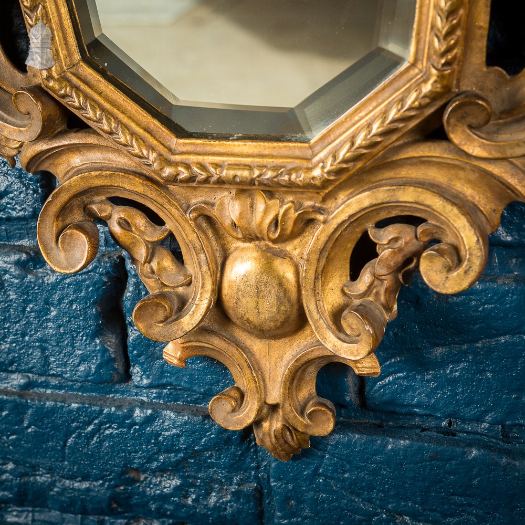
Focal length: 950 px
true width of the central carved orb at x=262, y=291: 4.4 cm
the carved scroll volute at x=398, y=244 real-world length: 12.4 cm
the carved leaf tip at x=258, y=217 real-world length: 7.1 cm
